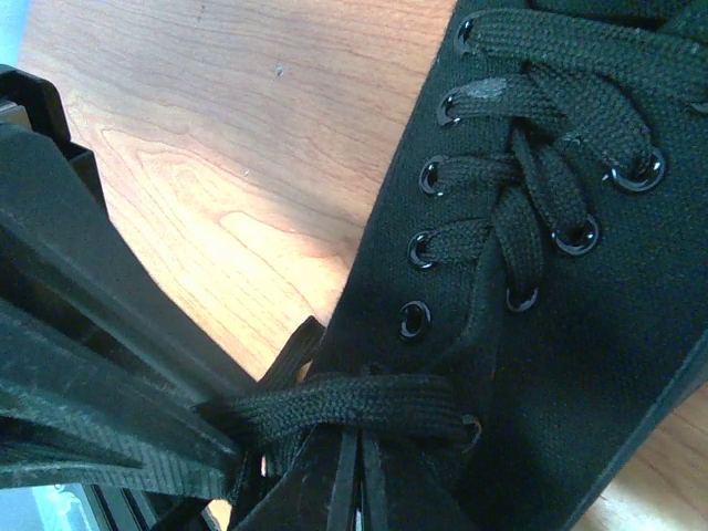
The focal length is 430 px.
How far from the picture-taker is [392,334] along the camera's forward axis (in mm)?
95

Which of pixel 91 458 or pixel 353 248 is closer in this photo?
pixel 91 458

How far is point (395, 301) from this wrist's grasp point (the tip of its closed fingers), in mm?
27

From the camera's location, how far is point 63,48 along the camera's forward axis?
389 mm

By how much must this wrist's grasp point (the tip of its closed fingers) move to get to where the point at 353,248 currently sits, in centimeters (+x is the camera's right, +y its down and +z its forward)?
(-0.2, -4.0, 7.2)

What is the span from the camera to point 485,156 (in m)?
0.087

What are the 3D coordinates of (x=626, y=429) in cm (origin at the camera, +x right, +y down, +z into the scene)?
(5.4, 3.2, 8.4)

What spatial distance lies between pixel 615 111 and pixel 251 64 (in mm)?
185

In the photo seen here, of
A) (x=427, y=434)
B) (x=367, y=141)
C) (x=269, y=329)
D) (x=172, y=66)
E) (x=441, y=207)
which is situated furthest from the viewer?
(x=172, y=66)

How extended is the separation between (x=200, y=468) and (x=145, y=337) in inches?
0.99

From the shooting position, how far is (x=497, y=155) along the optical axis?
0.280ft

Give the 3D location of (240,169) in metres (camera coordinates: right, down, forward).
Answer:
(-0.057, -0.047, 0.215)

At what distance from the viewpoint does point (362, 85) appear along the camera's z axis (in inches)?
6.73

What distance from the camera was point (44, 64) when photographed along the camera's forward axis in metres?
0.419

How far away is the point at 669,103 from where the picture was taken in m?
0.075

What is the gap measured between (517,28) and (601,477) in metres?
0.092

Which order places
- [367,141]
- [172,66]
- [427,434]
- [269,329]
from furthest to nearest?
[172,66]
[269,329]
[367,141]
[427,434]

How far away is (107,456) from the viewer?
83 millimetres

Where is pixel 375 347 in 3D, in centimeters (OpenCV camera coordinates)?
(0.5, 1.9, 9.8)

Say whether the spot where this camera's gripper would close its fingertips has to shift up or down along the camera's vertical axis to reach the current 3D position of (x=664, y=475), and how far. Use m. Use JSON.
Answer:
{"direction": "down", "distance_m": 0.017}

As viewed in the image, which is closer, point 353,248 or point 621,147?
point 621,147

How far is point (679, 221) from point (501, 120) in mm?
38

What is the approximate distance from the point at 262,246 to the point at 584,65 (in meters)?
0.151

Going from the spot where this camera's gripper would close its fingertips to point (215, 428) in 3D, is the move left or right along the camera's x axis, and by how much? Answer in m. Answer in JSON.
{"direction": "left", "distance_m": 0.026}

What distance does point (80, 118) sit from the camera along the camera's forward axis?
35.2 cm

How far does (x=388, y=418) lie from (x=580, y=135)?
0.062m

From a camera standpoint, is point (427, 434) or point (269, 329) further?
point (269, 329)
